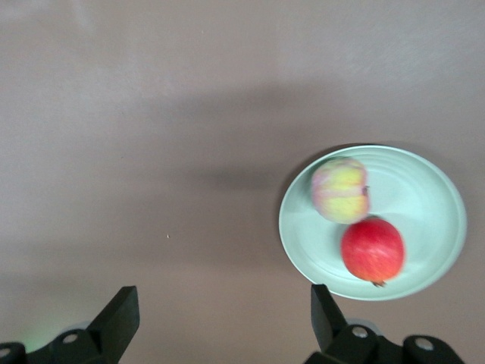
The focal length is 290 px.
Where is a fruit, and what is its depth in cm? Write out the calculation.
Pixel: (373, 244)
Edge pixels: (360, 278), (385, 220)
Span in the image = √((385 - 360)² + (278 - 220)²) = 63 px
Real span ≈ 7.8 cm
Depth = focal length · real span / span in the image = 290 · 7.8 / 63 = 35.9 cm
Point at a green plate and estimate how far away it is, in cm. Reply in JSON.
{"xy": [411, 193], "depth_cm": 36.7}
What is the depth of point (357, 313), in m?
0.452
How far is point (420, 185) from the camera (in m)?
0.358
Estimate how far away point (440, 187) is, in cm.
34.8
